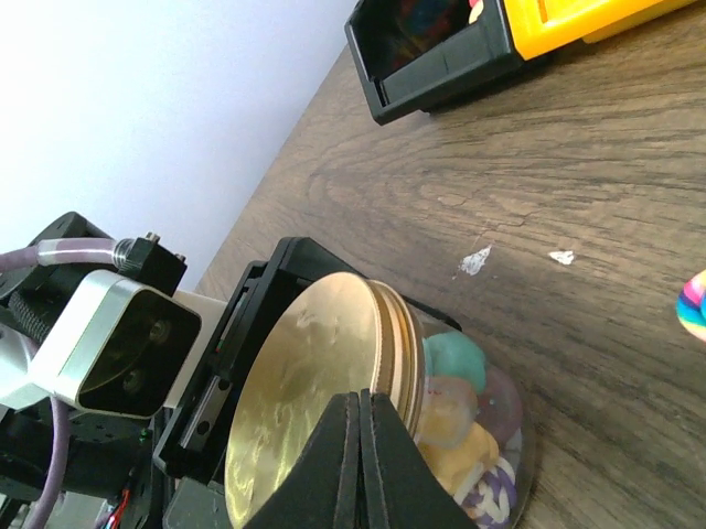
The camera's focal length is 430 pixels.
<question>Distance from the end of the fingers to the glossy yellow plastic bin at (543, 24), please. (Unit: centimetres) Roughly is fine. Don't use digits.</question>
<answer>Eighteen centimetres.</answer>
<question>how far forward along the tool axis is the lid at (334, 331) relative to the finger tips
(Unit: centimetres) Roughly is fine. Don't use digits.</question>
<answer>Four centimetres.</answer>
